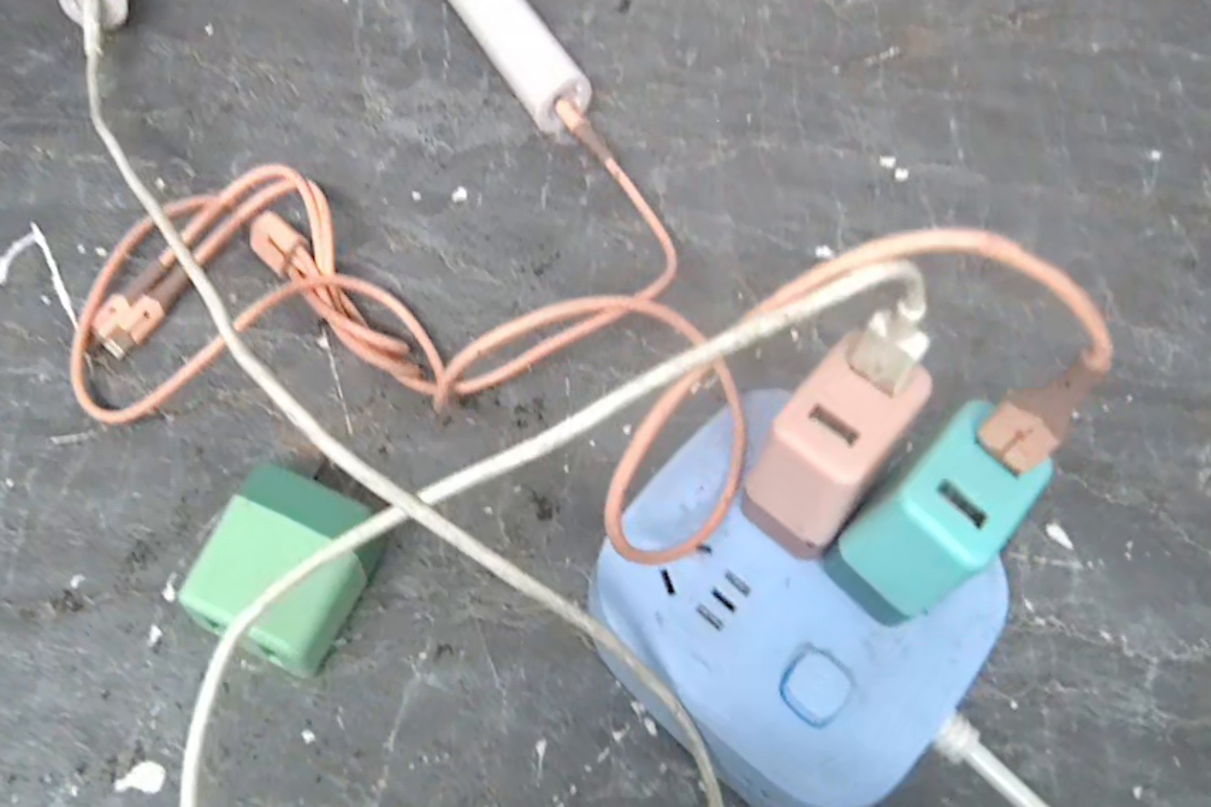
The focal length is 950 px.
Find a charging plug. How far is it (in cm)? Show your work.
Location: (843, 422)
Edges: (768, 534), (901, 335)
Apparent size = sqrt((901 - 768)^2 + (534 - 335)^2) = 239 px
Actual size: about 6.0 cm
Distance = focal length * actual size / apparent size = 950 * 6.0 / 239 = 23.8 cm
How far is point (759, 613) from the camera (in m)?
0.26
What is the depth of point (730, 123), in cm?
37.9
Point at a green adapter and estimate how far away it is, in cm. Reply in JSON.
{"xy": [286, 511], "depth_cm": 26.9}
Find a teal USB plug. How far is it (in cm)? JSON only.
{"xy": [938, 523], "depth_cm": 21.6}
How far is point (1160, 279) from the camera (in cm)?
35.4
